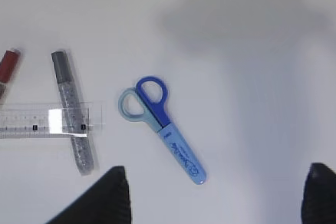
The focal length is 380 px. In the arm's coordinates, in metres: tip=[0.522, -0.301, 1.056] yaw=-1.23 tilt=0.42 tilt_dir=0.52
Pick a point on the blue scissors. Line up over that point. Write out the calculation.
Blue scissors: at (162, 128)
Where the gripper would land: (230, 117)
Offset right in the image ≈ -0.069 m
Offset up in the image ≈ -0.010 m
Image right, in the arm's axes = (cos(yaw), sin(yaw)) = (cos(-1.23), sin(-1.23)) = (0.334, -0.942)
Image up, in the arm's axes = (-sin(yaw), cos(yaw)) = (0.942, 0.334)
Move = offset right × image right + offset up × image up = -0.069 × (0.334, -0.942) + (-0.010) × (0.942, 0.334) = (-0.032, 0.062) m
Goal = tip + move = (0.522, -0.301) + (-0.032, 0.062) = (0.490, -0.239) m
Distance to move = √((-0.032)² + 0.062²) = 0.070 m
Already lined up (within 0.02 m)? 0.070 ≥ 0.02, so no
